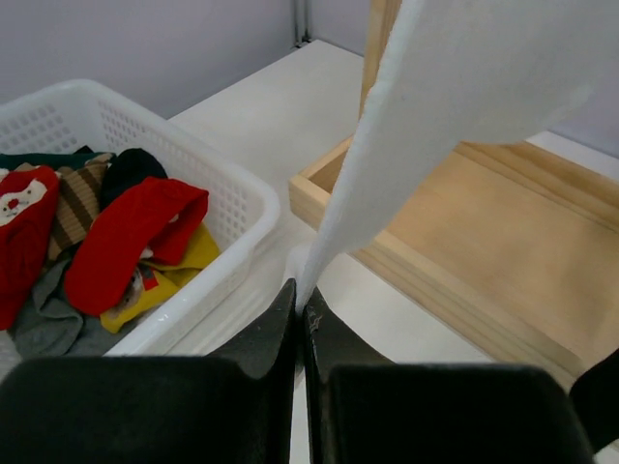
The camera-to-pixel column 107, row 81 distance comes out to 55.1 cm.
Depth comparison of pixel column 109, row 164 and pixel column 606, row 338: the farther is pixel column 109, row 164.
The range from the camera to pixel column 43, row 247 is 35.1 cm.
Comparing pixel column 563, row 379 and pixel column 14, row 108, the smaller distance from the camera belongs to pixel column 563, row 379.
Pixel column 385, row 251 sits 35.6 cm from the camera.
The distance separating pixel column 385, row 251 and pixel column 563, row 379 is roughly 16.9 cm.
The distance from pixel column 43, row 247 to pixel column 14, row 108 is 17.8 cm.
